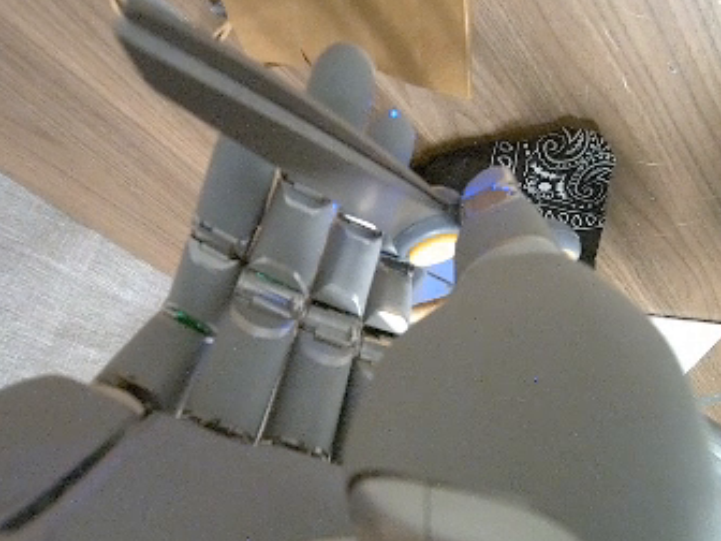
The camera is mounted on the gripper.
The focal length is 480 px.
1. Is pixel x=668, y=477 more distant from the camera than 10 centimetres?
no
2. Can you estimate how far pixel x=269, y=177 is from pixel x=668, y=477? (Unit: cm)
9.4 centimetres or so.
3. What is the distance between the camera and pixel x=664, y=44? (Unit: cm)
About 27.9 centimetres.
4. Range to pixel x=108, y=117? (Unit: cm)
It's 38.8 centimetres away.
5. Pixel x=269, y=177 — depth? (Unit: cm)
Roughly 11.4 centimetres from the viewpoint.
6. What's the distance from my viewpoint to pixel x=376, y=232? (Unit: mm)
123 millimetres from the camera.
